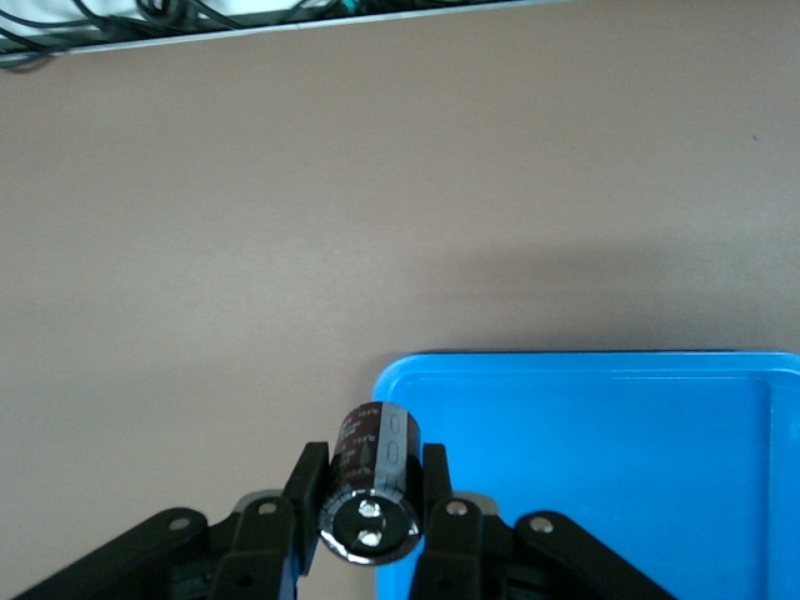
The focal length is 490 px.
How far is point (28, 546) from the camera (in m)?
0.43
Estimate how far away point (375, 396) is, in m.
0.37
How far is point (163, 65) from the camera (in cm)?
39.6
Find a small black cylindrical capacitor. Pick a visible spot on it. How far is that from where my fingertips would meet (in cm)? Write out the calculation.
Where the fingertips would meet: pixel (373, 488), depth: about 16.4 cm
Small black cylindrical capacitor: pixel (370, 525), depth: about 13.6 cm
Forward = object depth - fingertip depth = 13.6 - 16.4 = -2.8 cm
Right of the fingertips: about 0.1 cm
Down from the fingertips: about 0.0 cm
Total distance = sqrt(forward^2 + right^2 + down^2) = sqrt((-2.8)^2 + 0.1^2 + 0.0^2) = 2.8 cm
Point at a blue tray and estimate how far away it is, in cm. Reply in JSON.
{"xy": [668, 450], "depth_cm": 38.2}
